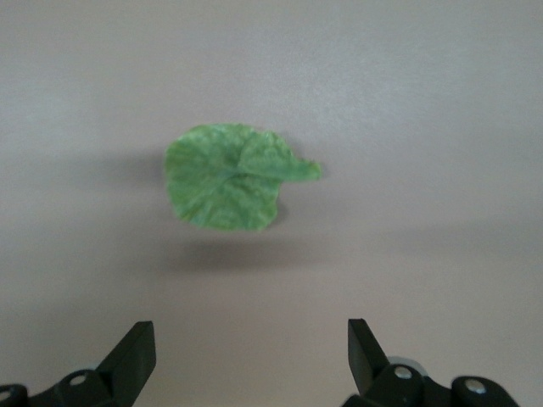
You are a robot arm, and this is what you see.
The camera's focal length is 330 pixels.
To grasp the lettuce at [225, 181], the jaws have to slide left.
On the wrist cam picture, the lettuce at [225, 181] is away from where the fingers aim, vertically, by 6.3 centimeters up.
The along-axis distance from the fingertips to the lettuce at [225, 181] works out to 17.0 centimeters.
